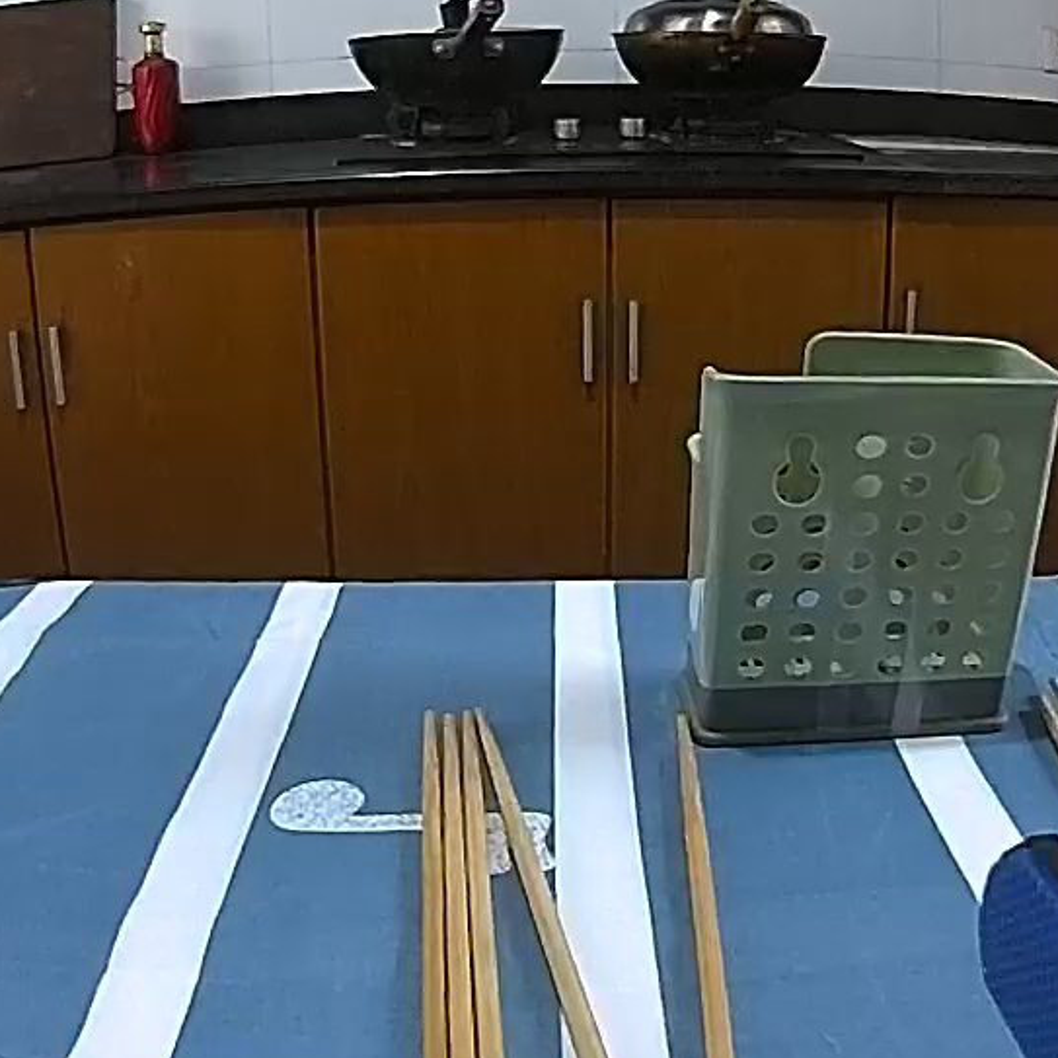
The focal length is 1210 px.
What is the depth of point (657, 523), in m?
1.617
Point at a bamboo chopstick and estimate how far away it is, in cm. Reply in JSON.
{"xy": [698, 860], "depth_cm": 36.4}
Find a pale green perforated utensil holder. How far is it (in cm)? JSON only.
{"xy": [871, 490], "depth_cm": 40.1}
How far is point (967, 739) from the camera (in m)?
0.433
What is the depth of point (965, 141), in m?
1.979
